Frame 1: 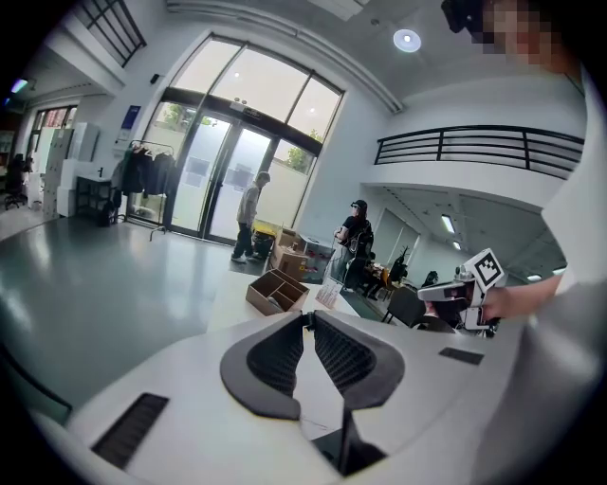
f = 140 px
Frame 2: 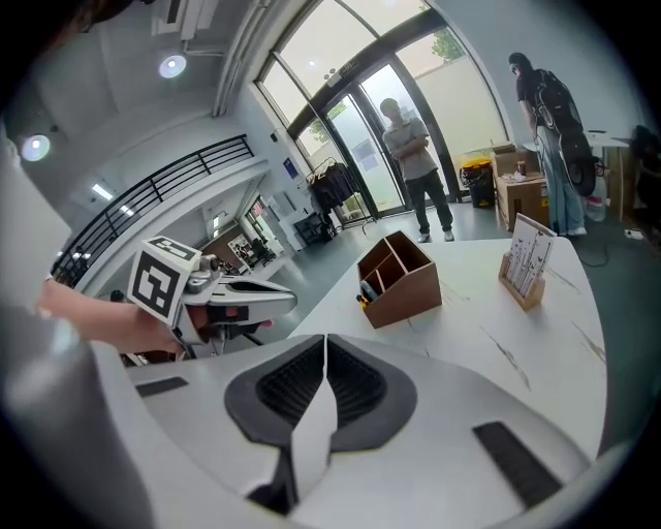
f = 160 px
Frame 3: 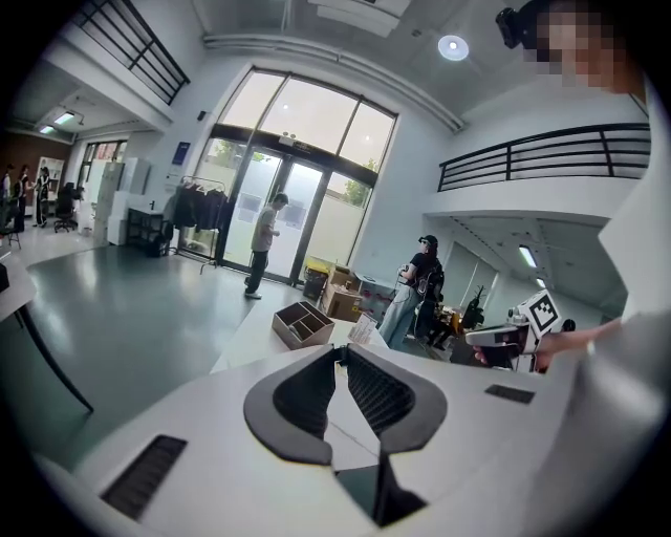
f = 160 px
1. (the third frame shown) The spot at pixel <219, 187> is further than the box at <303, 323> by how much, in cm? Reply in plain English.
Relative to the box at <303, 323>, the spot at pixel <219, 187> is further back by 154 centimeters.
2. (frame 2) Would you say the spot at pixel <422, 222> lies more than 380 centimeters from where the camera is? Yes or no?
No
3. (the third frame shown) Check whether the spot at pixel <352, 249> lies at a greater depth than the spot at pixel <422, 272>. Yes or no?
Yes
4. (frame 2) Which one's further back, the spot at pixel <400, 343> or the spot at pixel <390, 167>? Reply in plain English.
Out of the spot at pixel <400, 343> and the spot at pixel <390, 167>, the one further from the camera is the spot at pixel <390, 167>.
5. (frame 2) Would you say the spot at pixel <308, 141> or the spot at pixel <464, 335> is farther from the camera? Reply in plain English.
Seen from the camera, of the spot at pixel <308, 141> and the spot at pixel <464, 335> the further one is the spot at pixel <308, 141>.
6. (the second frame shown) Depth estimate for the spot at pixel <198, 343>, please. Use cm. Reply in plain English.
The range from the camera to the spot at pixel <198, 343> is 13 centimeters.
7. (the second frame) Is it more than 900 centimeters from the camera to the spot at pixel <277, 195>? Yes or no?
No
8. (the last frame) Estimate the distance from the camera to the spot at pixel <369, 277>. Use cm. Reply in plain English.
From where the picture was taken, the spot at pixel <369, 277> is about 294 centimeters away.
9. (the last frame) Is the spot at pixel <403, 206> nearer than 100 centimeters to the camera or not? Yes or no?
No
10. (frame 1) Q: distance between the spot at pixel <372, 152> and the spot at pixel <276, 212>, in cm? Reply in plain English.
The distance from the spot at pixel <372, 152> to the spot at pixel <276, 212> is 281 centimeters.
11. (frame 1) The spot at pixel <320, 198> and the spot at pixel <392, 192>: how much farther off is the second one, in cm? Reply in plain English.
Seen from the camera, the spot at pixel <392, 192> lies further off than the spot at pixel <320, 198> by about 67 centimeters.
